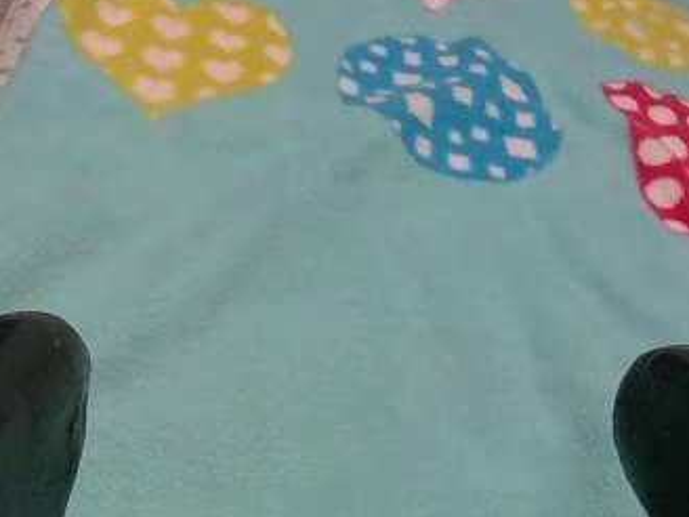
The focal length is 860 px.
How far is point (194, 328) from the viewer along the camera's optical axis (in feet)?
1.045

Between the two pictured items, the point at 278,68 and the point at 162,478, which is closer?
the point at 162,478

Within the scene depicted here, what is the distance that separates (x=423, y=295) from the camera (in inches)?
14.50

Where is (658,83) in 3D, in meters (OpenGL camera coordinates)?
(0.208, 0.116, -0.582)

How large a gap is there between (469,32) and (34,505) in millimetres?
512

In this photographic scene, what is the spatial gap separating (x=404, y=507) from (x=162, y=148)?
0.653 ft

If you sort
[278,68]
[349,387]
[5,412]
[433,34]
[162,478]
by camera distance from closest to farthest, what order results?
[5,412]
[162,478]
[349,387]
[278,68]
[433,34]

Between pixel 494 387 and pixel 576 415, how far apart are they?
0.115 feet

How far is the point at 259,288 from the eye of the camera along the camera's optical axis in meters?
0.344

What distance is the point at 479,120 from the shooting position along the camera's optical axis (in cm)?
47.8

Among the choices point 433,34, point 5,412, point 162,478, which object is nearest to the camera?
point 5,412

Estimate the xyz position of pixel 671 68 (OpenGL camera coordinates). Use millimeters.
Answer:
(225, 131, -605)

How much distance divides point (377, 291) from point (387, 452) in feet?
0.268

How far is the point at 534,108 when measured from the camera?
505 mm

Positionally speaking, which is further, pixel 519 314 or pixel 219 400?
pixel 519 314

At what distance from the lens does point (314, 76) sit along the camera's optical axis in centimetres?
46.8

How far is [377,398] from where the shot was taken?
1.051ft

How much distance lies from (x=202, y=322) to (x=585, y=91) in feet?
1.062

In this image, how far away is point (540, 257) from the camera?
410 millimetres

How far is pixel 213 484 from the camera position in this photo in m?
0.274

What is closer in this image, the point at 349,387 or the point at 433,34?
the point at 349,387

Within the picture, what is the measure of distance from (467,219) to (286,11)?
18.3 cm

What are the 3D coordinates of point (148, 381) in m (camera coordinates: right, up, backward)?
(-0.070, -0.043, -0.295)
